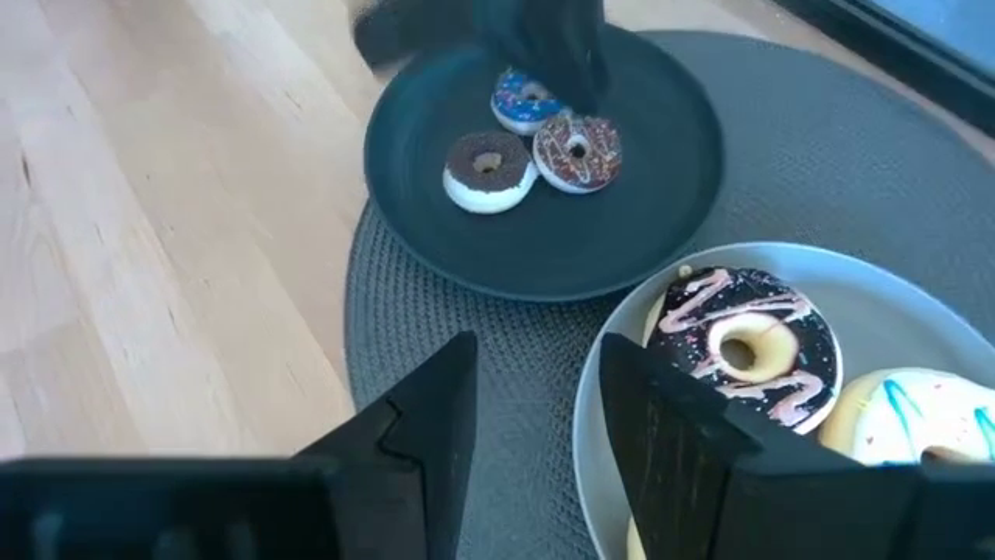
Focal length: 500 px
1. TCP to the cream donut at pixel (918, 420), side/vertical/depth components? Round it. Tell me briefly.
Estimate: 0.16 meters right, 0.06 meters down and 0.07 meters forward.
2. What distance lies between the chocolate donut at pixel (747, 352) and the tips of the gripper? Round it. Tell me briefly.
About 0.16 meters straight-line.
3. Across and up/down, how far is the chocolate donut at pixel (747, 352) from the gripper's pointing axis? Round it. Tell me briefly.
It's 0.10 meters right and 0.06 meters down.
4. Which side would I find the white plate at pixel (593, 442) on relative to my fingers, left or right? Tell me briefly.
My answer: right.
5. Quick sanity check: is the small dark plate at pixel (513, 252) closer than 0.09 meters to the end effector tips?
no
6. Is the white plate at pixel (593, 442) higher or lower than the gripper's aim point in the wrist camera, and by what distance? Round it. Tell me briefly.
Go 0.08 meters down.
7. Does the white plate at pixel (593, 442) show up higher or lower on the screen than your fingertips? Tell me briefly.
The white plate at pixel (593, 442) is lower in the 2D image.
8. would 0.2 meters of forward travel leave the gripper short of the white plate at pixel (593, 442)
no
